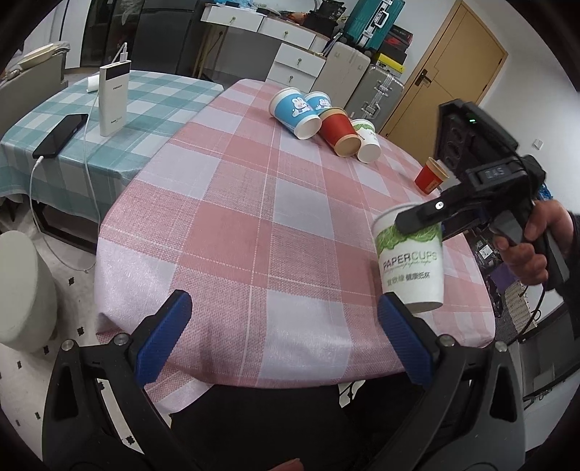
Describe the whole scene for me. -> A pink checked surface fills the middle of a room, with a group of cups toward its far end. A hand at the right is next to a black gripper device, and a white and green cup-like object is at its tip. Another checked surface is on the left, and drawers and a wooden door are in the background.
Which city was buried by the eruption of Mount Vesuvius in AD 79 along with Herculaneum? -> Pompeii was buried along with Herculaneum.
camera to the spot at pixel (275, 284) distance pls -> Approximately 183 millimeters.
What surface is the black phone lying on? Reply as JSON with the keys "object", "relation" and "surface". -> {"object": "black phone", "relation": "on", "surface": "green checked cloth"}
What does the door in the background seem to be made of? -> Light brown wood
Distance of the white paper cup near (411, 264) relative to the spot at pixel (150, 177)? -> Approximately 265 millimeters.
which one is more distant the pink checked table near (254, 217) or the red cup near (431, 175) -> The red cup.
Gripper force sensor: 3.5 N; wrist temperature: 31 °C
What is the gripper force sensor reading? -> The gripper force sensor reads 3.5 N.
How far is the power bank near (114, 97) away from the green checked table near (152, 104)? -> Approximately 184 millimeters.
